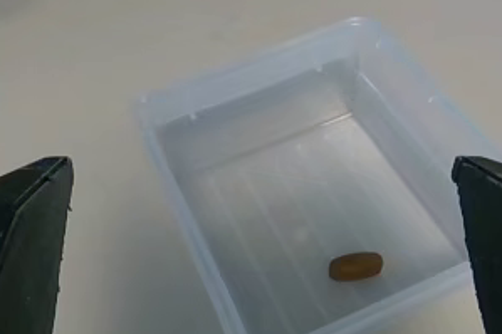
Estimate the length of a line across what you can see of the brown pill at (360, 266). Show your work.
Real size ≈ 1.9 cm
Opposite edges: (329, 266), (381, 266)
Size in the image = 381 - 329 = 52 px
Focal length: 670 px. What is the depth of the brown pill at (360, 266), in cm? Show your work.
Depth = focal length × real size / size in the image = 670 × 1.9 / 52 = 24.5 cm
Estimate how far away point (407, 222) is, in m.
0.259
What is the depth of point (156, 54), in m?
0.345
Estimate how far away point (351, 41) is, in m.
0.288
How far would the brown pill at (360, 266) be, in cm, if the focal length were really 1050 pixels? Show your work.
Depth = focal length × real size / size in the image = 1050 × 1.9 / 52 = 38.4 cm
